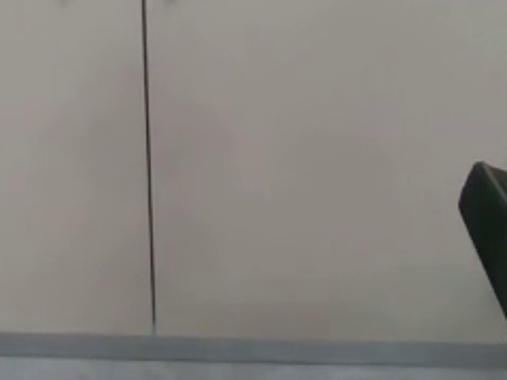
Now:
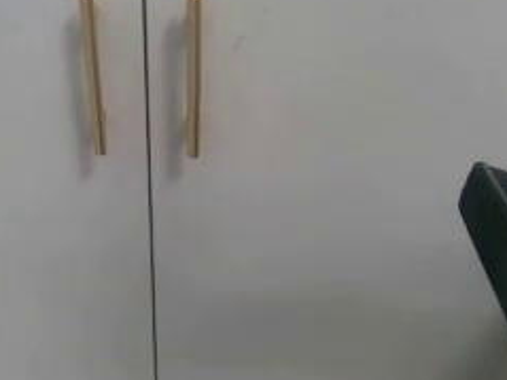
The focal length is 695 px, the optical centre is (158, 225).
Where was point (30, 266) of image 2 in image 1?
[4, 124]
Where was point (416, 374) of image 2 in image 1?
[453, 270]
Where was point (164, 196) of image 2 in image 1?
[161, 23]
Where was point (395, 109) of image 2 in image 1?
out of view
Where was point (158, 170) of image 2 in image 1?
out of view
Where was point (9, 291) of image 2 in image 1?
out of view
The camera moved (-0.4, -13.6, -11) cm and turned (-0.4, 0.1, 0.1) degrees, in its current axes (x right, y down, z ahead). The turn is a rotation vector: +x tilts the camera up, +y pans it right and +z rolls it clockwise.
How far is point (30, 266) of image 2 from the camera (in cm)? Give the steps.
Match in image 1: (4, 124)
Lens distortion: small
Corrected for the turn = (4, 124) rotated by (0.4, -0.1, -0.1) degrees = (2, 119)
Disparity in y = 119 − 266 = -147 px
Pixels from centre = 119 − 225 = -106 px
Depth = (focal length × move down − pixels from centre × move ahead) / disparity = (695 × (-13.6) − (-106) × (-11)) / (-147) = (-9452 − 1166) / (-147) = -10618 / (-147) = 72.2 cm
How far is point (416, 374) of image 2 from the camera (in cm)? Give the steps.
Match in image 1: (453, 270)
Lens distortion: small
Corrected for the turn = (453, 270) rotated by (0.4, -0.1, -0.1) degrees = (452, 265)
Disparity in y = 265 − 374 = -109 px
Pixels from centre = 265 − 225 = 40 px
Depth = (focal length × move down − pixels from centre × move ahead) / disparity = (695 × (-13.6) − 40 × (-11)) / (-109) = (-9452 − (-440)) / (-109) = -9012 / (-109) = 82.7 cm
